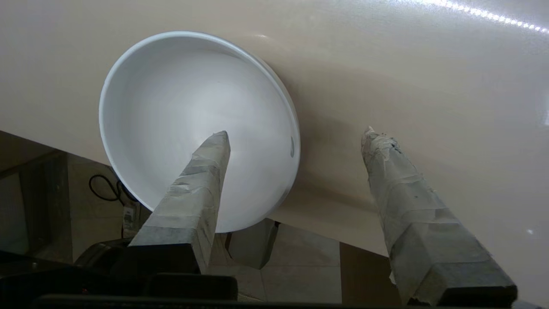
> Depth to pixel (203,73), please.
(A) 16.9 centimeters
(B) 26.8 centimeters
A
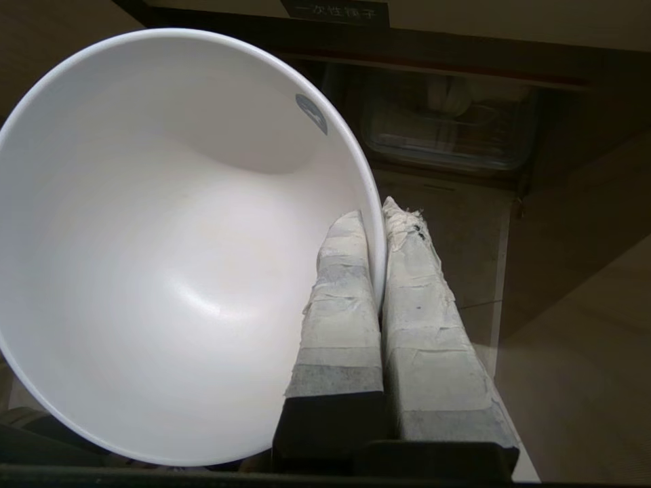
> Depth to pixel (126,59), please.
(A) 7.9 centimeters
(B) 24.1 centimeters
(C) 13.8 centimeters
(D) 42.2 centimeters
C
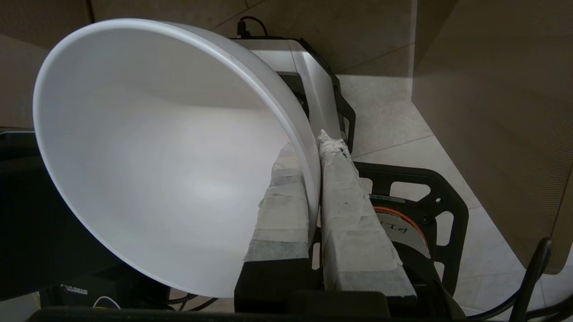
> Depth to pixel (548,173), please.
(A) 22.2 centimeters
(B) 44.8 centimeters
A
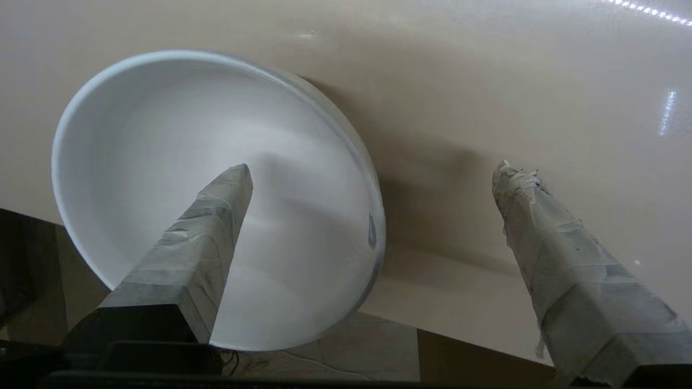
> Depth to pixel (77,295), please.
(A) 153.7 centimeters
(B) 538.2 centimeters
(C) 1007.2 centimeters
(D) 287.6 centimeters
A
